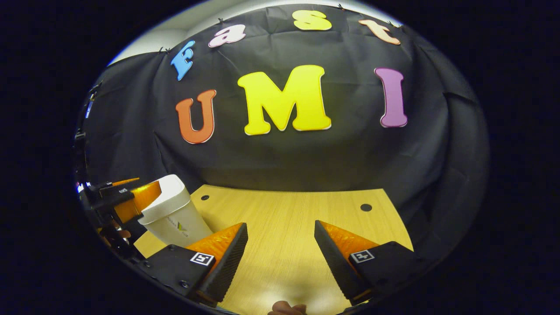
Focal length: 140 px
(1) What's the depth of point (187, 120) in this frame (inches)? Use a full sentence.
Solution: Measured from the camera, point (187, 120) is 24.9 inches away.
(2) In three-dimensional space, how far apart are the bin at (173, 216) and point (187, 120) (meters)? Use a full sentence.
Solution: The distance from the bin at (173, 216) to point (187, 120) is 0.618 meters.
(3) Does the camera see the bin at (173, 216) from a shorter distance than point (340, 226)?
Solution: yes
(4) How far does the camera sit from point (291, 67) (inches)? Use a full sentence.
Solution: In camera coordinates, point (291, 67) has a depth of 17.9 inches.
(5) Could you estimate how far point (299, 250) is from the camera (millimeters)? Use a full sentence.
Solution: Point (299, 250) has a depth from the camera of 364 millimeters.
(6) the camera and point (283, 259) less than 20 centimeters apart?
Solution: no
